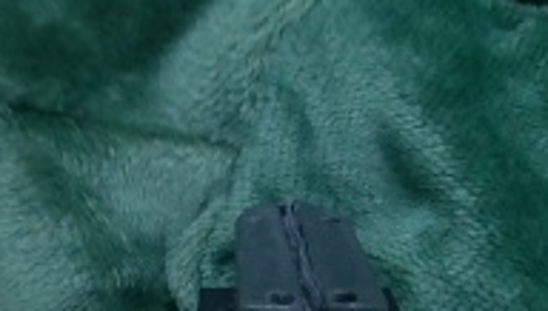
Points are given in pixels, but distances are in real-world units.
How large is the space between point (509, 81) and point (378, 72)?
0.078 ft

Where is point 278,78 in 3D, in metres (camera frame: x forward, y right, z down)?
(0.126, 0.000, -0.015)

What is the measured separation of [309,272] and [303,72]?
0.170 ft

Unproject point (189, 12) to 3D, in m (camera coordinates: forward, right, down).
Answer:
(0.129, -0.018, -0.029)

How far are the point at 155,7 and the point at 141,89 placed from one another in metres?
0.02

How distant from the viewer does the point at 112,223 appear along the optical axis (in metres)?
0.10

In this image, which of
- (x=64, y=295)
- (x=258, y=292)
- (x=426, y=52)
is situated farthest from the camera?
(x=426, y=52)

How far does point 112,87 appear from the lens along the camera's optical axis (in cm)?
12.3

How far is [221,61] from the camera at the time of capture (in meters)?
0.12

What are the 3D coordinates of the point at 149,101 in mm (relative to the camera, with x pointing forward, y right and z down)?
(124, -25, -11)

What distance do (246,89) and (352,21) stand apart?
0.088 ft

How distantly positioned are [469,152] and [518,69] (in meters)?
0.02

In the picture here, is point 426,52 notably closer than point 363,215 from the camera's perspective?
No

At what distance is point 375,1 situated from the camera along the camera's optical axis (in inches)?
5.11

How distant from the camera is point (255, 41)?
0.13 metres

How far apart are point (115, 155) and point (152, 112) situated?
12 mm

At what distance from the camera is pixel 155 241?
100 mm

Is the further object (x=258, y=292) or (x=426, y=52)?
(x=426, y=52)

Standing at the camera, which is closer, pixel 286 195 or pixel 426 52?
pixel 286 195

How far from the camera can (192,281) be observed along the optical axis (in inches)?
3.81

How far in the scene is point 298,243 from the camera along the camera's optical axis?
0.296ft

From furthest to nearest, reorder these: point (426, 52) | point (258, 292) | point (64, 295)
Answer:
point (426, 52)
point (64, 295)
point (258, 292)

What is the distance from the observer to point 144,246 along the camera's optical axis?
99mm
